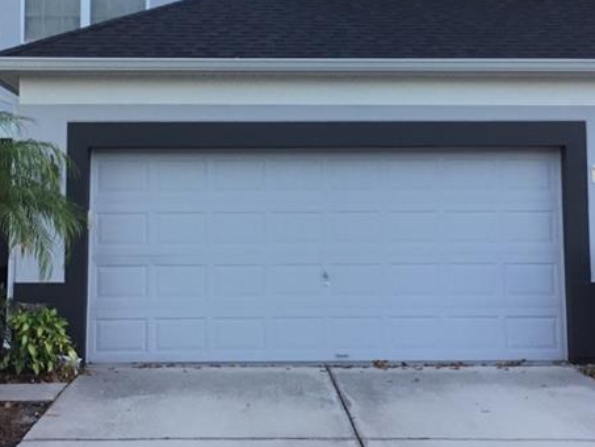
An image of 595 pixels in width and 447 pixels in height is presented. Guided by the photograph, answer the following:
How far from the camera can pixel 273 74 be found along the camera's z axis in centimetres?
1081

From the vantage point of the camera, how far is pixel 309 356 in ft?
36.2

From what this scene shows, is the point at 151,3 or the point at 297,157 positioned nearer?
the point at 297,157

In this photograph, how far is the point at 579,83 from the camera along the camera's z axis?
1107 centimetres

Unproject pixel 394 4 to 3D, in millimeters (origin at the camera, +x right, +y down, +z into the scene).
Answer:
(1259, -2827, 12661)

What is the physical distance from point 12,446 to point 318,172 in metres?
4.75

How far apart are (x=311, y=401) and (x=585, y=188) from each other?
161 inches

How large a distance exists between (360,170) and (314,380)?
7.91 ft

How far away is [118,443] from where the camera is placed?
25.5 ft

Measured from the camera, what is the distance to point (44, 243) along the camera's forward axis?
9.41 metres

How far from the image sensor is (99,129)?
10754 millimetres

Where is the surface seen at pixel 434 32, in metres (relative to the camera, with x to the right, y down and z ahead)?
(1.61, -2.25, 11.59)

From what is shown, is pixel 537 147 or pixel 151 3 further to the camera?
pixel 151 3

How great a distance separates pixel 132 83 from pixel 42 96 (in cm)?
98

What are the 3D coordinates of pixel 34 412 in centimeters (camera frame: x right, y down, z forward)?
(-229, 163, 878)

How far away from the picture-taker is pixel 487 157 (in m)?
11.2

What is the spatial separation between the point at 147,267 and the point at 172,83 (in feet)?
6.68

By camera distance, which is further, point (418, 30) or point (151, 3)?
point (151, 3)

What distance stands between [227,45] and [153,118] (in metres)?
1.17

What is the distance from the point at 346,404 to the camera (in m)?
9.13

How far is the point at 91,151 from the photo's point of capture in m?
10.8
